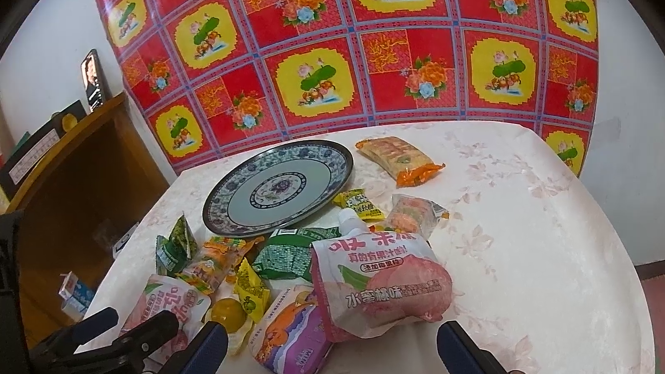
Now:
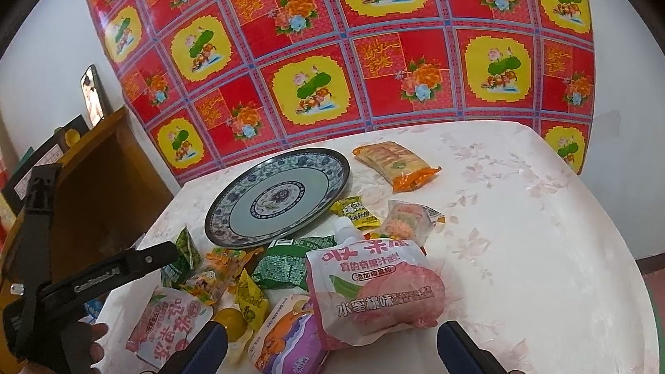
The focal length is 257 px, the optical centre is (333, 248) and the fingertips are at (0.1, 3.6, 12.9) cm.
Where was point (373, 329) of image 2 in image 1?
[381, 321]
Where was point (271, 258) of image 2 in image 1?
[273, 247]
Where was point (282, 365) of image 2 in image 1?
[284, 358]
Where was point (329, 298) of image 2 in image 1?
[338, 288]
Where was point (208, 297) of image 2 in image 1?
[206, 287]
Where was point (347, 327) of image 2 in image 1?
[355, 319]
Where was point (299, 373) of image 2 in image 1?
[303, 366]
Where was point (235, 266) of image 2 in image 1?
[234, 255]
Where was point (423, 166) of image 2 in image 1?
[427, 162]
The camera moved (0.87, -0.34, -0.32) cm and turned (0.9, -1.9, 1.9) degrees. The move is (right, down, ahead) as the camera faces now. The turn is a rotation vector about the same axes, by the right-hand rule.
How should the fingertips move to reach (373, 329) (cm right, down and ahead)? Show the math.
Match in image 1: (381, 321)
Lens distortion: small
Corrected for the turn = (381, 321) rotated by (-0.9, 1.9, -1.9) degrees = (393, 324)
Disparity in x = 393 - 373 = 20 px
Pixels from centre = 393 - 333 = 60 px
Depth = (focal length × move right - pixels from centre × move ahead) / disparity = (257 × 0.87 - 60 × (-0.32)) / 20 = (223.59 - (-19.2)) / 20 = 242.79 / 20 = 12.1 cm
Right of the camera ≈ 2.0 cm
Down from the camera ≈ 4.0 cm
From the fingertips = (right, down, depth) - fingertips = (2.0, 4.0, 12.1) - (0.1, 3.6, 12.9) = (1.9, 0.4, -0.8) cm
Between the fingers? yes
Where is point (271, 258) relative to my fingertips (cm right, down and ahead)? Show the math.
Match in image 1: (273, 247)
Lens distortion: small
Corrected for the turn = (273, 247) rotated by (-0.9, 1.9, -1.9) degrees = (282, 253)
Disparity in x = 282 - 271 = 11 px
Pixels from centre = 282 - 333 = -51 px
Depth = (focal length × move right - pixels from centre × move ahead) / disparity = (257 × 0.87 - (-51) × (-0.32)) / 11 = (223.59 - 16.32) / 11 = 207.27 / 11 = 18.8 cm
Right of the camera = (x - centre x) × depth / focal length = (271 - 333) × 18.8 / 257 = -4.5 cm
Down from the camera = (y - centre y) × depth / focal length = (258 - 248) × 18.8 / 257 = 0.7 cm
From the fingertips = (right, down, depth) - fingertips = (-4.5, 0.7, 18.8) - (0.1, 3.6, 12.9) = (-4.6, -2.9, 5.9) cm
Between the fingers? no
